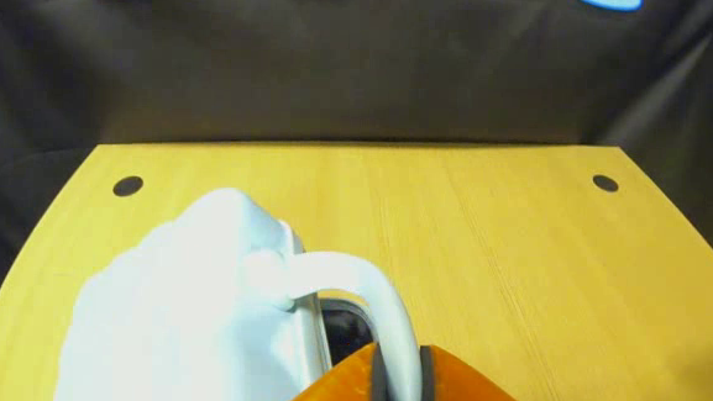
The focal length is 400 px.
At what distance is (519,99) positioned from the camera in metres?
0.63

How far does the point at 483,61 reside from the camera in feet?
1.90

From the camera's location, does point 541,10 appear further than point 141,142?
No

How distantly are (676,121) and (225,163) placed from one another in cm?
92.5

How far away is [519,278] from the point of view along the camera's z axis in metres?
0.46

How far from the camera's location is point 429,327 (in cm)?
40.5

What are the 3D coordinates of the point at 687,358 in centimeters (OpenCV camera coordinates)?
(40.8, 24.0, 33.1)

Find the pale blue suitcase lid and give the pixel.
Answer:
[176,364]

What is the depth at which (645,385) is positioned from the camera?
1.034 feet

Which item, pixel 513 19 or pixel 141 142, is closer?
pixel 513 19

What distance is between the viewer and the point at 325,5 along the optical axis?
499 millimetres

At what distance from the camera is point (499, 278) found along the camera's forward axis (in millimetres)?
459

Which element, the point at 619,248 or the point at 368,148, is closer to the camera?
the point at 619,248

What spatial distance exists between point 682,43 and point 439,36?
0.54m

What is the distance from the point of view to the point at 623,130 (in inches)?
27.34

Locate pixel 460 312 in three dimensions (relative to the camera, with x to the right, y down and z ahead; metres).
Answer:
(0.114, 0.146, 0.421)

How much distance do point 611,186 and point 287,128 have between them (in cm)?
59.3

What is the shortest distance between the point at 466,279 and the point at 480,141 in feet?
1.16
